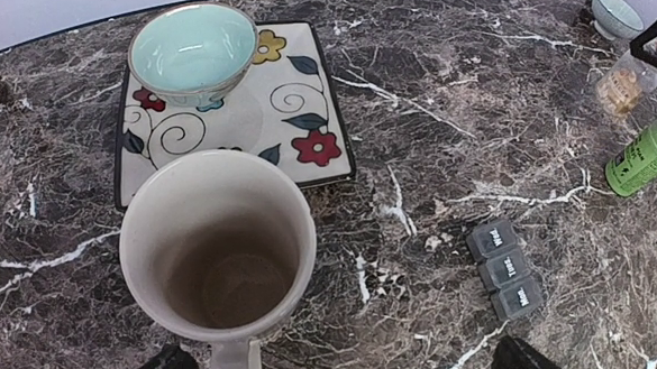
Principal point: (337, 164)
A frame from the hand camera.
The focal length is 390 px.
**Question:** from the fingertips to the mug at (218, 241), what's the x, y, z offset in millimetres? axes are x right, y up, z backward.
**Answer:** (-85, 0, -163)

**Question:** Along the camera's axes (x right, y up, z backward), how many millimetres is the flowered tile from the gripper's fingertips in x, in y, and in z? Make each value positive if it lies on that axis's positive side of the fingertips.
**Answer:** (-55, 98, -267)

